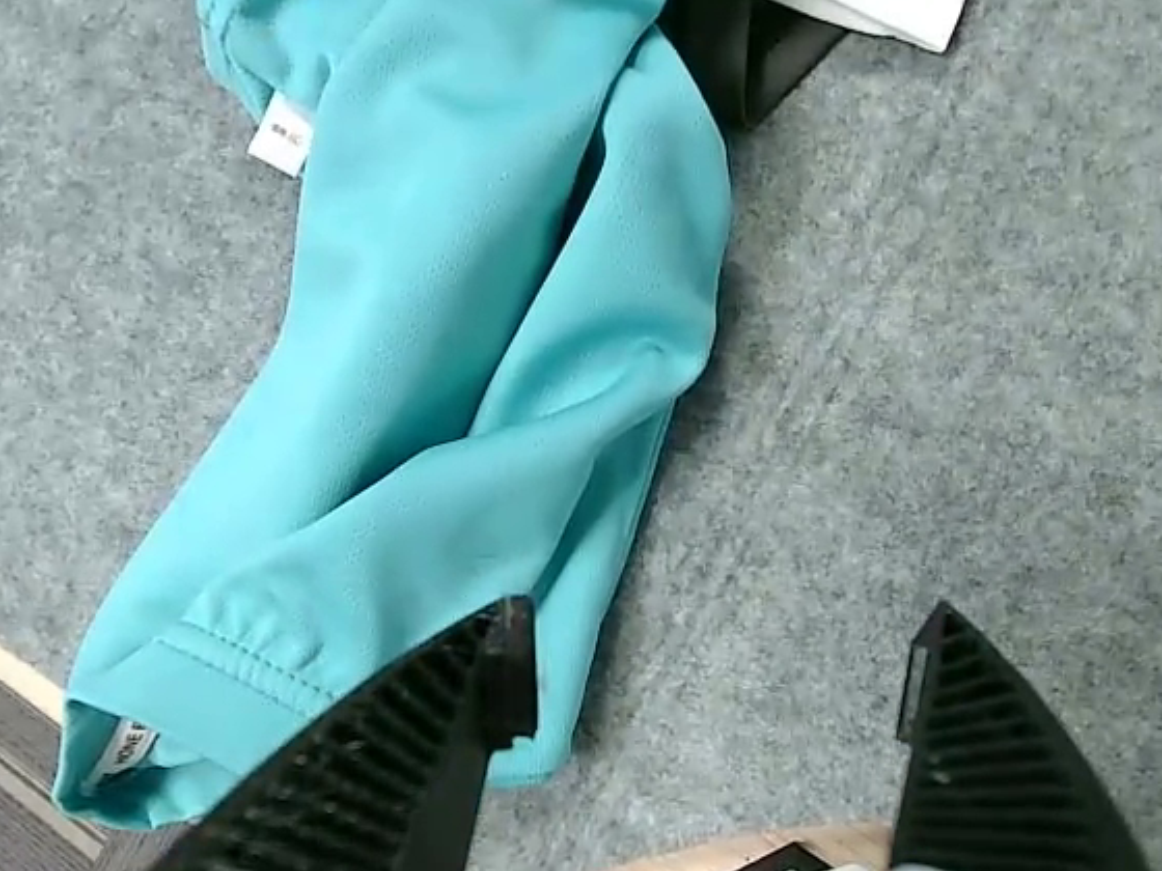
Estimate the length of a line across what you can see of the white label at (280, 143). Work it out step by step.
Real span ≈ 1.6 cm
Edges: (270, 165), (299, 108)
Apparent span = √((299 - 270)² + (165 - 108)²) = 64 px
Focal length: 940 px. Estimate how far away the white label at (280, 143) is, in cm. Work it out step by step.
Distance from the camera = focal length · real span / apparent span = 940 · 1.6 / 64 = 23.5 cm
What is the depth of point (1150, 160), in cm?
22.9
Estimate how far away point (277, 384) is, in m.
0.235
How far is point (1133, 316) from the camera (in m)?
0.228
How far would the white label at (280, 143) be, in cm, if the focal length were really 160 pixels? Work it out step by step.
Distance from the camera = focal length · real span / apparent span = 160 · 1.6 / 64 = 4.0 cm
